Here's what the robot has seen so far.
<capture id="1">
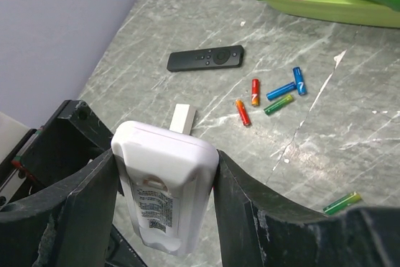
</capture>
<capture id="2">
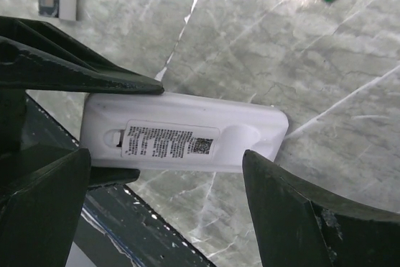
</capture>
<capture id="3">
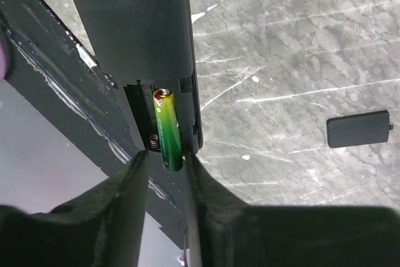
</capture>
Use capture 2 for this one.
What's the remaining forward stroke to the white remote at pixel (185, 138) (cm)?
1.4 cm
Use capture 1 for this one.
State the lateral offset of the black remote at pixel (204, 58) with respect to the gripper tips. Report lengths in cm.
Right by 5.6 cm
